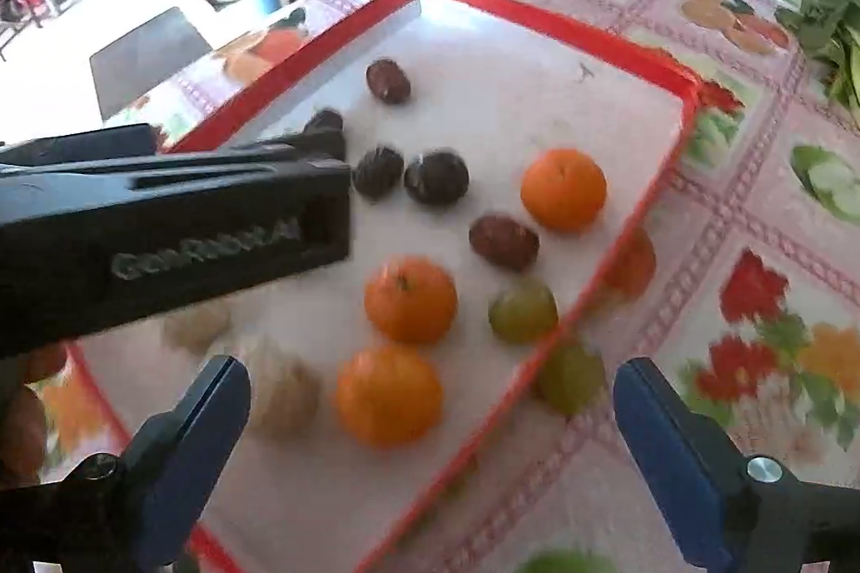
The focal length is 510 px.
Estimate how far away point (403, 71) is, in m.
0.295
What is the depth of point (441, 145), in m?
0.255
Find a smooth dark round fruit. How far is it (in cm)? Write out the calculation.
Pixel: (497, 236)
Edge pixels: (471, 225), (536, 258)
Span in pixels = √((536 - 471)² + (258 - 225)²) = 73 px
Physical span ≈ 2.9 cm
Depth = focal length × physical span / span in pixels = 510 × 2.9 / 73 = 20.3 cm
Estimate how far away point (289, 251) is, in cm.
8.8
